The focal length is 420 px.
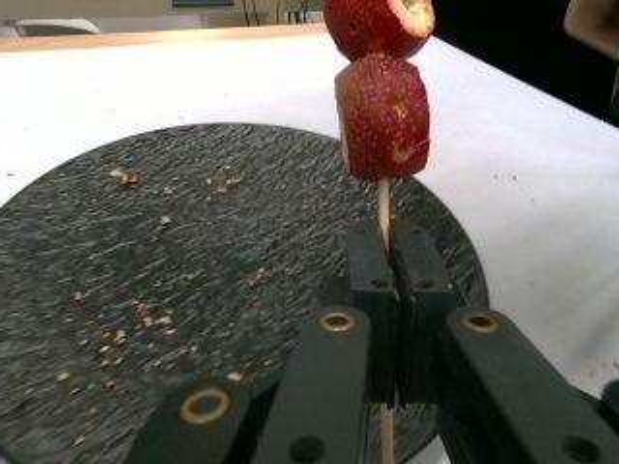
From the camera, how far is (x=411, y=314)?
77mm

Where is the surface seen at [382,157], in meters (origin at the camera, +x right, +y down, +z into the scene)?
(0.016, -0.016, 0.091)

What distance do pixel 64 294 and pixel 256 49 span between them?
1.081ft

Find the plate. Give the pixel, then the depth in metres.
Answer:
(76, 290), 0.168 metres

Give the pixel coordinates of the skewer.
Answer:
(382, 207)

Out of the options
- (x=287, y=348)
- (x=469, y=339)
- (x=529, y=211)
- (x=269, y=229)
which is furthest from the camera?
(x=529, y=211)

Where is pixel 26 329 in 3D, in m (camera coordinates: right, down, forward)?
(-0.096, 0.033, 0.150)

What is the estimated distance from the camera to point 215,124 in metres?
0.26

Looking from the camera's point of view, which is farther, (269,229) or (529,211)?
(529,211)

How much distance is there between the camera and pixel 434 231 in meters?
0.21

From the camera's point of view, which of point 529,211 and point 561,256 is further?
point 529,211

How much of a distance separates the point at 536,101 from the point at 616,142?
0.09 meters

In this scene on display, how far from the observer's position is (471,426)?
0.214ft

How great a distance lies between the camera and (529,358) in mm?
60

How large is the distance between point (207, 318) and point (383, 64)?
12.0cm

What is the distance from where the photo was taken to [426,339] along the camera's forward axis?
0.08 meters

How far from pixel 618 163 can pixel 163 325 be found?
1.208ft

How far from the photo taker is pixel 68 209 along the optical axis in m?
0.20

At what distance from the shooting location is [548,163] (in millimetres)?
319
